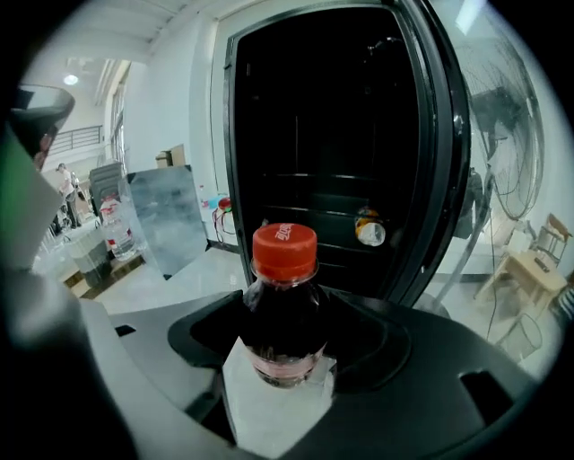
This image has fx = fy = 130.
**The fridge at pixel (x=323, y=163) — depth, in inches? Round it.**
18 inches

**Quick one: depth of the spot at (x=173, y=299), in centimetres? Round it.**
65 centimetres

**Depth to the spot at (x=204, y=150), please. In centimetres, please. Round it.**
101 centimetres

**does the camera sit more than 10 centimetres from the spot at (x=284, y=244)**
Nope

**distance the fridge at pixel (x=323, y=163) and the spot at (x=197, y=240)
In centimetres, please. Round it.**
118 centimetres

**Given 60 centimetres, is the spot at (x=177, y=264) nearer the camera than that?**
Nope

